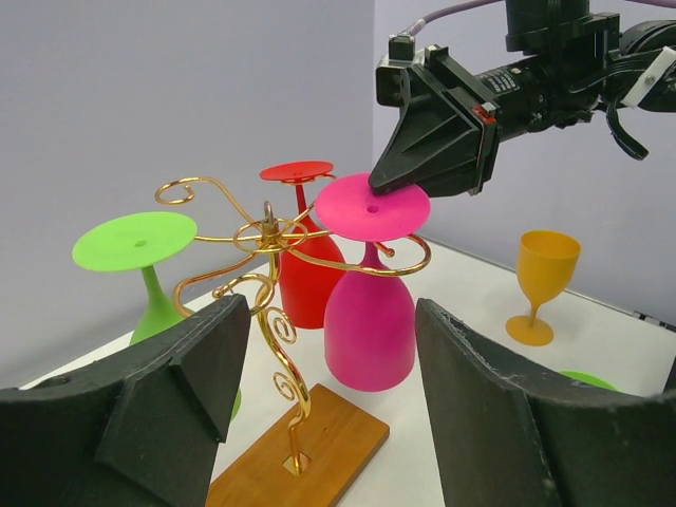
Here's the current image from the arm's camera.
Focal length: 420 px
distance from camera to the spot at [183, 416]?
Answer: Looks like 3.6 inches.
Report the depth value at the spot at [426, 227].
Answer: It's 41.2 inches away.
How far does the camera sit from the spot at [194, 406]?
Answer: Around 3.9 inches.
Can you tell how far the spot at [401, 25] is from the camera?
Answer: Roughly 34.7 inches.
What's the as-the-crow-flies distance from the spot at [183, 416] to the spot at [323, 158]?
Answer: Estimated: 35.5 inches.
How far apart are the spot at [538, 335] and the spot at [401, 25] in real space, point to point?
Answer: Roughly 27.0 inches in a straight line.
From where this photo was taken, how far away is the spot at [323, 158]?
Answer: I'd say 37.6 inches.
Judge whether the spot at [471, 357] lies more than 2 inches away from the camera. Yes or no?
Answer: yes
